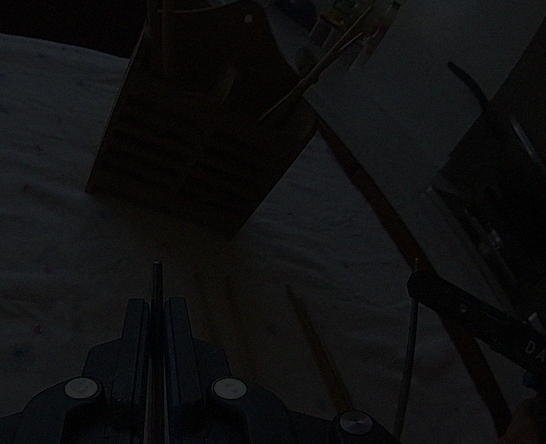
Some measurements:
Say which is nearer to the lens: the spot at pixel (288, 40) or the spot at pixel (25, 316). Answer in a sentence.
In the depth comparison of the spot at pixel (288, 40) and the spot at pixel (25, 316), the closer one is the spot at pixel (25, 316).
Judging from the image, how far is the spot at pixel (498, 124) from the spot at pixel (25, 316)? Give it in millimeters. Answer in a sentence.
Measured in 3D, the distance from the spot at pixel (498, 124) to the spot at pixel (25, 316) is 861 mm.
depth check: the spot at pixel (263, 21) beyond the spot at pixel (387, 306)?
Nope.
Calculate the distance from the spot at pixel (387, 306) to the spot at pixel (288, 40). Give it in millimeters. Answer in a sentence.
The real-world distance between the spot at pixel (387, 306) and the spot at pixel (288, 40) is approximately 756 mm.
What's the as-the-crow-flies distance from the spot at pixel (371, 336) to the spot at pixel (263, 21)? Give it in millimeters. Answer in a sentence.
Measured in 3D, the distance from the spot at pixel (371, 336) to the spot at pixel (263, 21) is 314 mm.
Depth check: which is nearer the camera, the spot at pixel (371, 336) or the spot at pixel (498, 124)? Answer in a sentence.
Of the spot at pixel (371, 336) and the spot at pixel (498, 124), the shallower in depth is the spot at pixel (371, 336).
